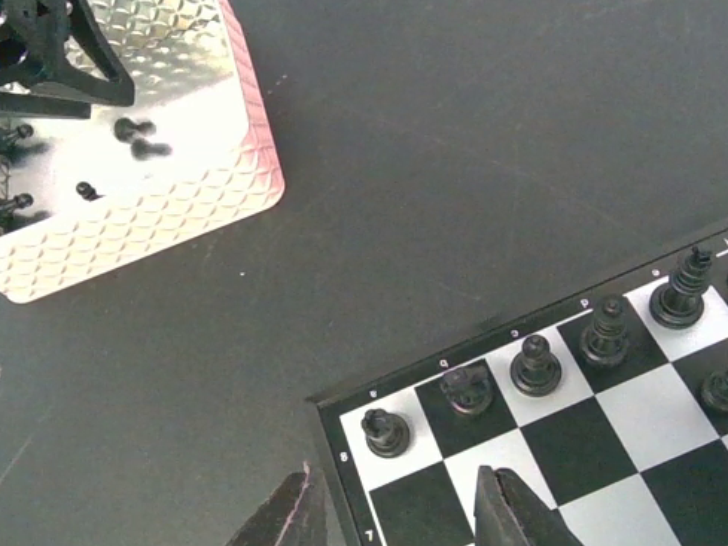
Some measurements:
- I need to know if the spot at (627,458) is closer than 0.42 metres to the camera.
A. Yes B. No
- A. Yes
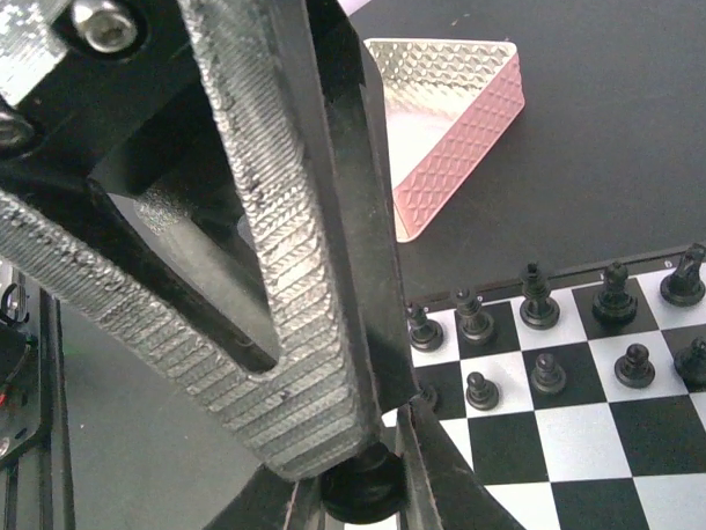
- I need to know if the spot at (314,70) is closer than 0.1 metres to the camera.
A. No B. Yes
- B. Yes
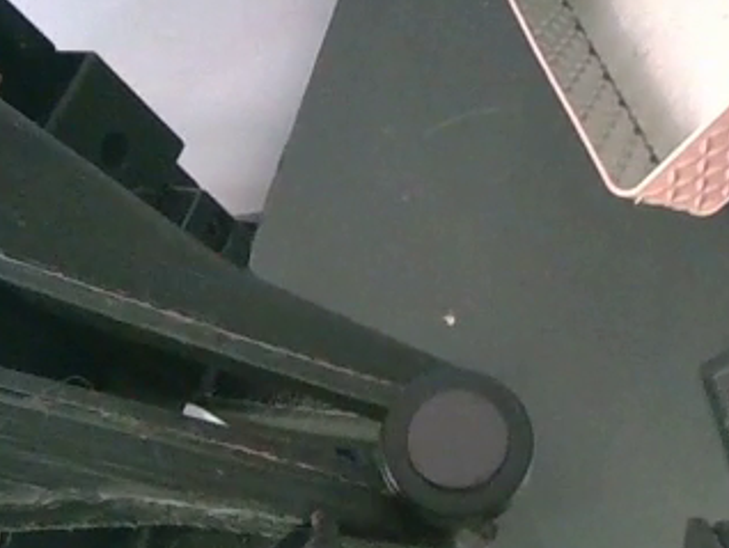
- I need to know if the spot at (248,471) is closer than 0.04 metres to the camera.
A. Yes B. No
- B. No
